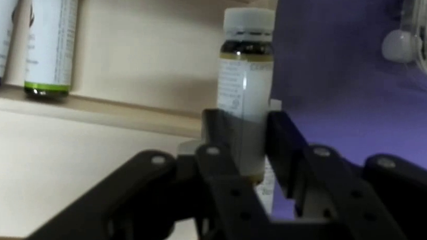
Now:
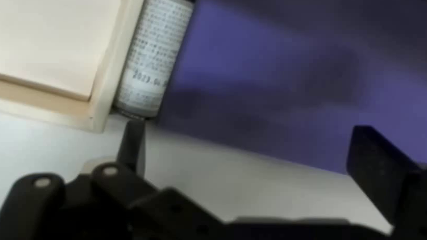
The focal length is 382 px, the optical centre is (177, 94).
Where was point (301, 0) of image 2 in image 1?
[337, 99]
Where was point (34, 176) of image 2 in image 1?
on the gripper
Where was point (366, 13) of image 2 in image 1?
[384, 94]
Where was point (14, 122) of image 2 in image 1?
out of view
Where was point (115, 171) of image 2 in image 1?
on the gripper
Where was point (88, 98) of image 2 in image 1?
hidden
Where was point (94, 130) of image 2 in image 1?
hidden
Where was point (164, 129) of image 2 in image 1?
hidden
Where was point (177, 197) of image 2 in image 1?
on the gripper
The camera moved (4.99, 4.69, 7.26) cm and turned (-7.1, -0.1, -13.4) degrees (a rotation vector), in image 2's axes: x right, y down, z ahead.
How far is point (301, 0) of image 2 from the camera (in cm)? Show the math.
In image 1: (337, 99)
Lens distortion: small
Corrected for the turn = (337, 99) rotated by (7.1, 0.1, 13.4) degrees = (338, 89)
Disparity in y = 89 - 0 = 89 px
Pixels from centre = 89 - 94 = -5 px
Depth = (focal length * move down - pixels from centre * move ahead) / disparity = (382 * 4.69 - (-5) * 7.26) / 89 = (1791.58 - (-36.3)) / 89 = 1827.88 / 89 = 20.5 cm
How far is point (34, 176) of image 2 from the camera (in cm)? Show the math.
In image 1: it moves with the camera, so can't triangulate
Depth by eye ≈ 10.8 cm
